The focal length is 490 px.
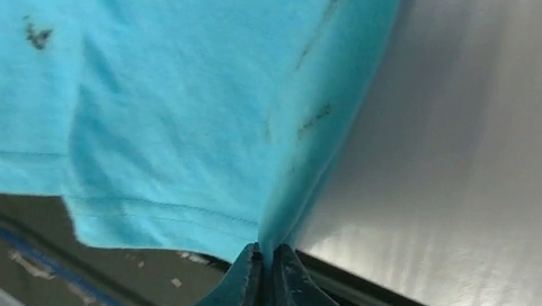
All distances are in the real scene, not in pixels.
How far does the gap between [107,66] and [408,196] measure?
107 mm

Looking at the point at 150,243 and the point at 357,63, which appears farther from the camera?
the point at 150,243

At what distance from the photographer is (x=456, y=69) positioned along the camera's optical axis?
0.377 feet

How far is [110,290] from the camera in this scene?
246mm

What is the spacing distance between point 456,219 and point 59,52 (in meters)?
0.148

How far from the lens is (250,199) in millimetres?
155

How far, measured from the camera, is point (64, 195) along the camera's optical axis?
183 mm

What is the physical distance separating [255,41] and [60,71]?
8.6 centimetres

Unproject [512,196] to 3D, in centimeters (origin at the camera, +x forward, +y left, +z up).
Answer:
(11.9, -5.9, -1.1)

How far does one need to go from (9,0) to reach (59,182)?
70 mm

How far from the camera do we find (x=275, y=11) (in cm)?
13.3

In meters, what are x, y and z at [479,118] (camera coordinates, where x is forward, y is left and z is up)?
(0.116, -0.049, 0.008)

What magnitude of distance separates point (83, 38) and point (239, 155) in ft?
0.232

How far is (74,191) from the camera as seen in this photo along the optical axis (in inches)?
7.02

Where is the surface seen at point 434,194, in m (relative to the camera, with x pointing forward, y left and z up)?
(0.130, -0.044, -0.011)

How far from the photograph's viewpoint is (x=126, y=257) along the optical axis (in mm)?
228

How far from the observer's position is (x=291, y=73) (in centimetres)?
13.3

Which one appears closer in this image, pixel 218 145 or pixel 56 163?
pixel 218 145

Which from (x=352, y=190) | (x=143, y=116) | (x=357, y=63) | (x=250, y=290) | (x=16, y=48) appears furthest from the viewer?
(x=16, y=48)

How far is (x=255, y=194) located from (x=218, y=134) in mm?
22

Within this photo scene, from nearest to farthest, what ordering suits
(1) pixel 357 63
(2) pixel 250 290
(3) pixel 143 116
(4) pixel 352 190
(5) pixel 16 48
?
(2) pixel 250 290, (1) pixel 357 63, (4) pixel 352 190, (3) pixel 143 116, (5) pixel 16 48

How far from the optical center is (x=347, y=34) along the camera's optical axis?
0.121 metres
